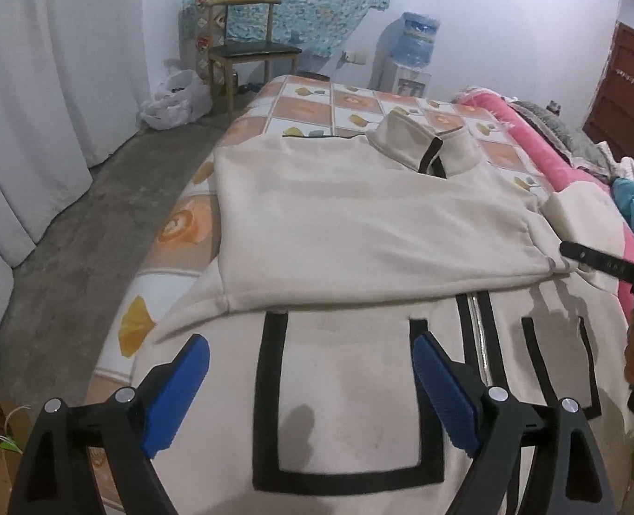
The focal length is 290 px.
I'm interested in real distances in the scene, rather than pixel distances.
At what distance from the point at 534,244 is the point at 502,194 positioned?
103mm

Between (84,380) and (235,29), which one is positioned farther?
(235,29)

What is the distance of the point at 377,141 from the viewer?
1.145ft

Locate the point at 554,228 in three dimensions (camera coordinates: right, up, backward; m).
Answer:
(0.353, 0.045, -0.315)

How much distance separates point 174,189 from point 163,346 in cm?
100.2

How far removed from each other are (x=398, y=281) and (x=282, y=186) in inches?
5.74

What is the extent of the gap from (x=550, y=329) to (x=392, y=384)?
194mm

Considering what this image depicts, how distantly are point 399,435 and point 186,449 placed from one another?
0.13 metres

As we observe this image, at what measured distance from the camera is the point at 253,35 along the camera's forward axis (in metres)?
1.44

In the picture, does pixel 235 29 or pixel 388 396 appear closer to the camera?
pixel 388 396

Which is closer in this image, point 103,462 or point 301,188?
point 103,462

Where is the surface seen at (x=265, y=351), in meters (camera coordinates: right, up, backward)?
(-0.034, -0.062, -0.180)

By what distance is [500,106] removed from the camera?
60.8cm

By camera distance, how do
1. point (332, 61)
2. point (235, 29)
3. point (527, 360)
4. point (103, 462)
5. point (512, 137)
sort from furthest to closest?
point (332, 61) > point (235, 29) > point (512, 137) > point (527, 360) > point (103, 462)

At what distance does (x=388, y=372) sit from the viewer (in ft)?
0.59

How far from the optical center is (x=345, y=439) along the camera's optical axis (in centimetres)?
14.8

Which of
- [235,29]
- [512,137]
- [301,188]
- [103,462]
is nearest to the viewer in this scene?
[103,462]

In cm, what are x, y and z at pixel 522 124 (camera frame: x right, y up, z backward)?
(54.2, 35.2, -55.0)

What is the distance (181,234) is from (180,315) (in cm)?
9.6

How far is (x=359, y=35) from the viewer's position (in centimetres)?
153.0

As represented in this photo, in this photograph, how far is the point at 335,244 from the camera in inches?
9.38

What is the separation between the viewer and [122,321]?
0.609 feet

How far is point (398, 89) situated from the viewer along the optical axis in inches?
64.80
